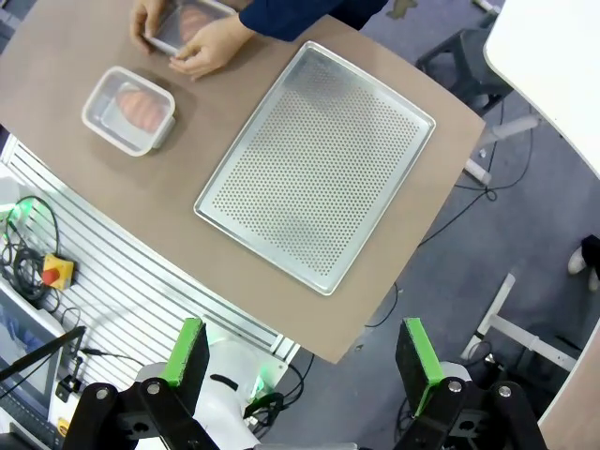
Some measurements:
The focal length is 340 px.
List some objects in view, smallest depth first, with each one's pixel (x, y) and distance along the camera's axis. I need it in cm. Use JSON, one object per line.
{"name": "perforated metal tray", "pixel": [313, 171], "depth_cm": 62.5}
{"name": "computer monitor", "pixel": [23, 329], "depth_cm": 70.6}
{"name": "black plastic stool", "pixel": [476, 84], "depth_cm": 110.6}
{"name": "white shoe", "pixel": [577, 263], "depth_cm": 152.3}

